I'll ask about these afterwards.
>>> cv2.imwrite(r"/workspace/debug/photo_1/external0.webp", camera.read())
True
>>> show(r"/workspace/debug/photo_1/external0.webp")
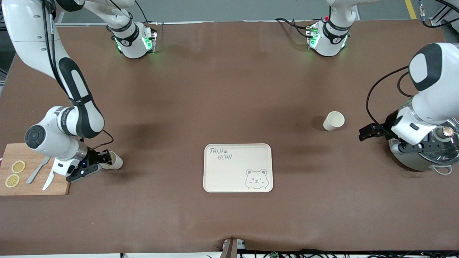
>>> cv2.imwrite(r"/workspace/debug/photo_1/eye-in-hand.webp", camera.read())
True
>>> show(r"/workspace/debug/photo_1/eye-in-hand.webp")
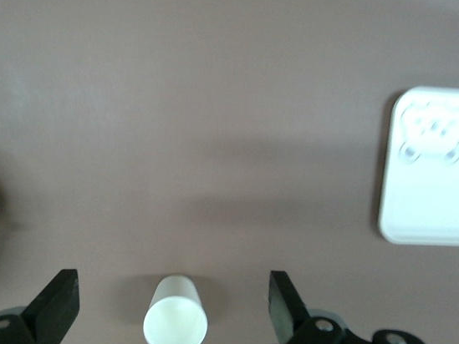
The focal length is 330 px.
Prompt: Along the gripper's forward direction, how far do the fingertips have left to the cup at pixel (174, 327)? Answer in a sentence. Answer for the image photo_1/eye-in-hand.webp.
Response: I'd say 206 millimeters.

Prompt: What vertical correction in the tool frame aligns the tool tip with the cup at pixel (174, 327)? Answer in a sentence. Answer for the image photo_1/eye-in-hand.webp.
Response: Jog 149 millimeters down.

